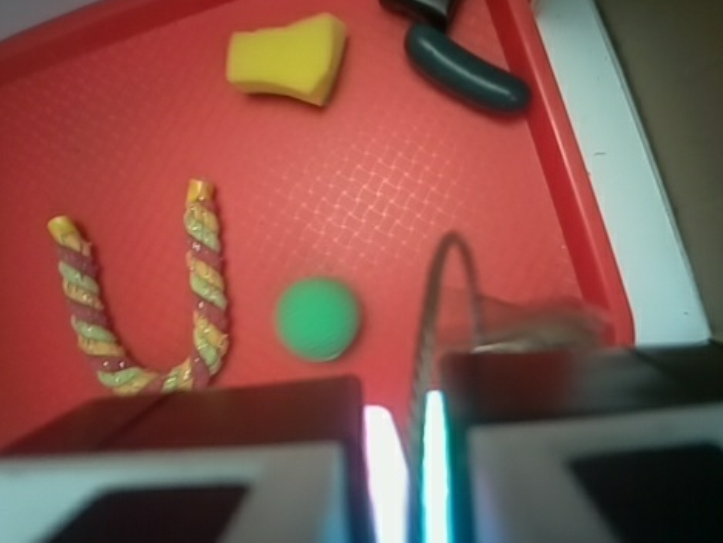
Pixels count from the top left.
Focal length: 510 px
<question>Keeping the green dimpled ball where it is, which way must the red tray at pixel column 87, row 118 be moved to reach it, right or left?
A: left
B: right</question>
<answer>B</answer>
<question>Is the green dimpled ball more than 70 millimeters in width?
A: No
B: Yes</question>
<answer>A</answer>
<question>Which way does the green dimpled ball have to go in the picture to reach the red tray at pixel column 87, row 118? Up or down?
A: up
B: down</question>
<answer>A</answer>
